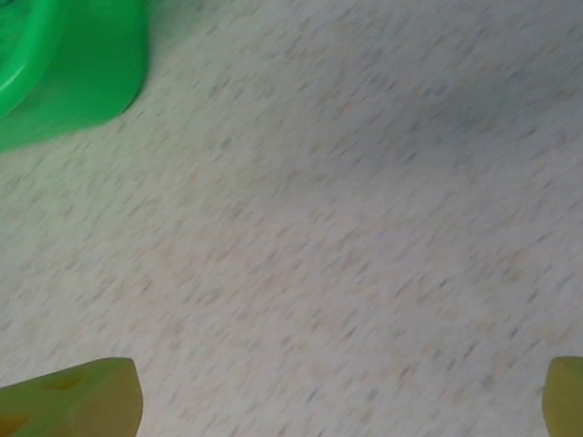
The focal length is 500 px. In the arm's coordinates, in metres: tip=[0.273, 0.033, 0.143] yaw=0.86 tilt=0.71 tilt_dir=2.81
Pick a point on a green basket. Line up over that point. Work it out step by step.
Green basket: at (78, 40)
Where the gripper would land: (433, 332)
Offset right in the image ≈ -0.142 m
Offset up in the image ≈ 0.130 m
Image right, in the arm's axes = (cos(yaw), sin(yaw)) = (cos(0.86), sin(0.86)) = (0.652, 0.758)
Image up, in the arm's axes = (-sin(yaw), cos(yaw)) = (-0.758, 0.652)
Move = offset right * image right + offset up * image up = -0.142 * (0.652, 0.758) + 0.130 * (-0.758, 0.652) = (-0.191, -0.023) m
Target = tip + move = (0.273, 0.033) + (-0.191, -0.023) = (0.082, 0.010) m
Length of the move = sqrt((-0.191)^2 + (-0.023)^2) = 0.192 m
Lined up to begin with (within 0.02 m)? 0.192 >= 0.02, so no
